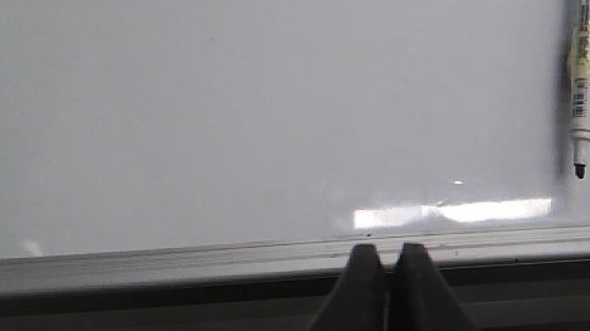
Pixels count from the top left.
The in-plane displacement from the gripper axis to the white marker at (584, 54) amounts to 0.12 m to the right and 0.02 m down.
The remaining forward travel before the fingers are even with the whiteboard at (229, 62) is 0.25 m.
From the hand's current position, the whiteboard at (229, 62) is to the left.
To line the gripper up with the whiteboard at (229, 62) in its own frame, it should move 0.09 m to the left and 0.03 m down.
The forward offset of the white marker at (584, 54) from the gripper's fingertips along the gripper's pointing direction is 0.25 m.
